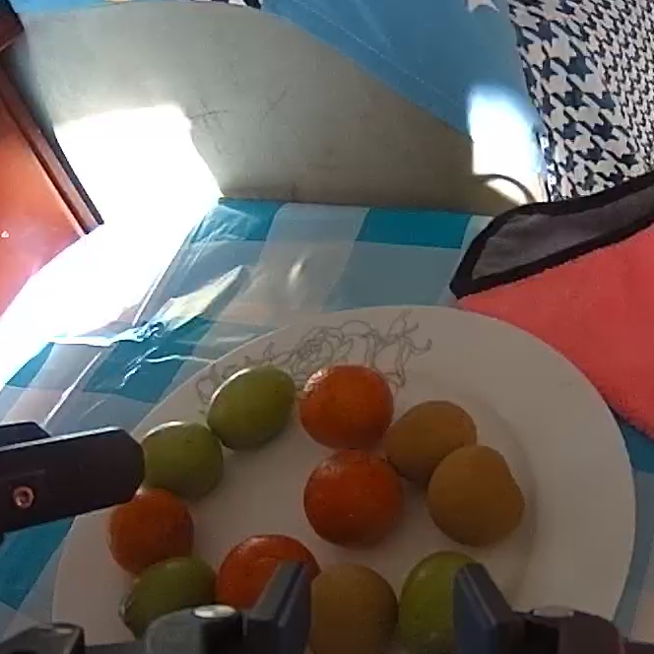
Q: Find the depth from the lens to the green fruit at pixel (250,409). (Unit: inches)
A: Roughly 10.8 in
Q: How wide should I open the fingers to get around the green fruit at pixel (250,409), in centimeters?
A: Roughly 3.6 cm
